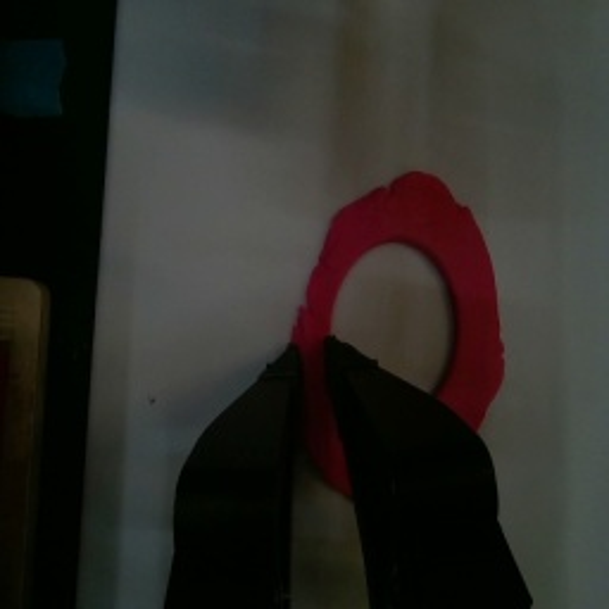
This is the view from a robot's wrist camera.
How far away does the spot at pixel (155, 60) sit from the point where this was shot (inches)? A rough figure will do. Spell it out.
Five inches

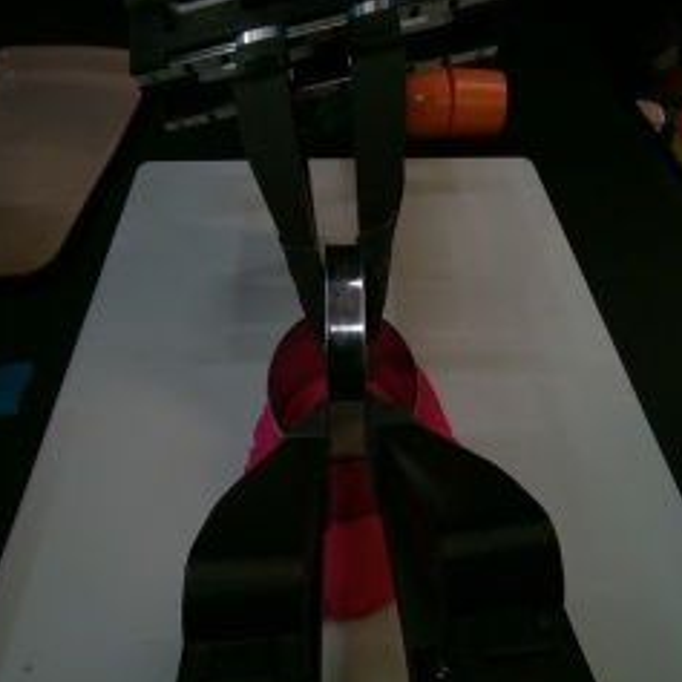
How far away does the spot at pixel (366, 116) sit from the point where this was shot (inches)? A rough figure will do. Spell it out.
Six inches

